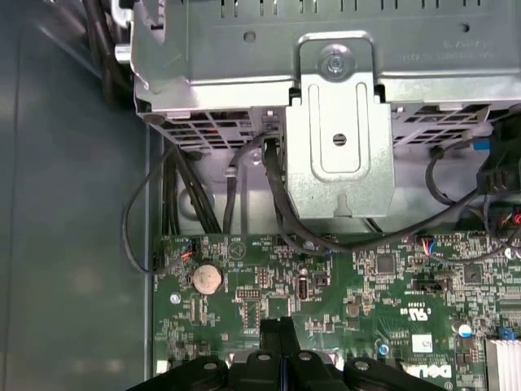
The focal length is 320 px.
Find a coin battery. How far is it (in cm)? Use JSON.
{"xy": [205, 279], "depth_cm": 22.1}
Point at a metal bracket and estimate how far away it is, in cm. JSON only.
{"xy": [338, 155], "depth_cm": 14.7}
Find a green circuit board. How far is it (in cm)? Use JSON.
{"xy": [366, 285], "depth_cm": 22.1}
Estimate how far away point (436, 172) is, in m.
0.237
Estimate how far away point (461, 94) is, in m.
0.149
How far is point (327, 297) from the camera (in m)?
0.221
